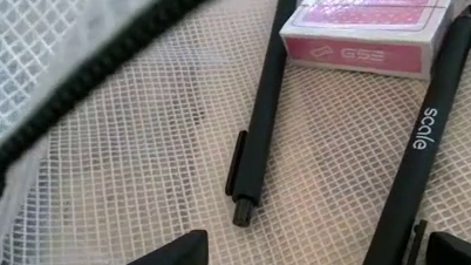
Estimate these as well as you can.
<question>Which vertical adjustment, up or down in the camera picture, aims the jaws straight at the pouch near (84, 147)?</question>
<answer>Up</answer>
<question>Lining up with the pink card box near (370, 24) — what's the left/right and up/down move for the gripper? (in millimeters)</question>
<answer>20 millimetres right / 64 millimetres up</answer>
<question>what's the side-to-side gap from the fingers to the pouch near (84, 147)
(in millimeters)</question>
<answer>102 millimetres left</answer>
